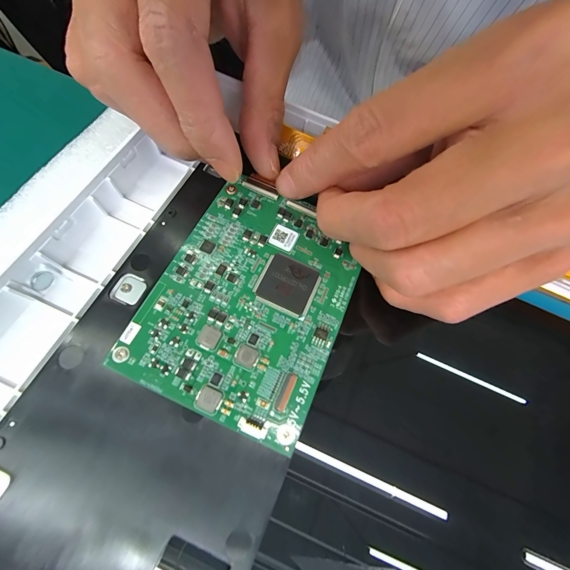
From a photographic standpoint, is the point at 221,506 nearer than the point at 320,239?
Yes

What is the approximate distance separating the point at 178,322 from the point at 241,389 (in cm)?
3.3

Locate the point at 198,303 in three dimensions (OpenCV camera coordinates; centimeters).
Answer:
(-3.2, 0.7, 10.4)

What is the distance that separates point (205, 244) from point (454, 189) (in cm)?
8.6

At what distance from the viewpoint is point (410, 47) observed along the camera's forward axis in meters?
0.18

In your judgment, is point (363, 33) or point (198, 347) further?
point (363, 33)

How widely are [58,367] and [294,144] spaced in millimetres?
134

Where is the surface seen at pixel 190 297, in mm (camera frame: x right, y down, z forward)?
(-36, 5, 104)

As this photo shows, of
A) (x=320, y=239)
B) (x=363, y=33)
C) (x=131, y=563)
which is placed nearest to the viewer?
(x=131, y=563)

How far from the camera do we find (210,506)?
87mm

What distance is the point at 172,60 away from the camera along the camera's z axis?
0.08 m

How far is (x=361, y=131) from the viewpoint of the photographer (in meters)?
0.08

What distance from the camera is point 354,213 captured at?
8.6 centimetres

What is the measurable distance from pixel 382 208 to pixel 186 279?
7.4 cm

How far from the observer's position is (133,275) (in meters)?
0.11

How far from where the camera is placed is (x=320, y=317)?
0.11 metres

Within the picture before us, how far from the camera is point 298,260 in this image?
0.378 ft

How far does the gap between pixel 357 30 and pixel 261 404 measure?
0.790 ft

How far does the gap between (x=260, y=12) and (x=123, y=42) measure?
0.05 metres

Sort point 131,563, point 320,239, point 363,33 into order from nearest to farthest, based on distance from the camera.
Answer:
1. point 131,563
2. point 320,239
3. point 363,33

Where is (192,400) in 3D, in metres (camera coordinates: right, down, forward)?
(-0.031, 0.038, 0.091)

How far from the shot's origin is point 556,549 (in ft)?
3.32

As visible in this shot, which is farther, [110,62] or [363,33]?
[363,33]
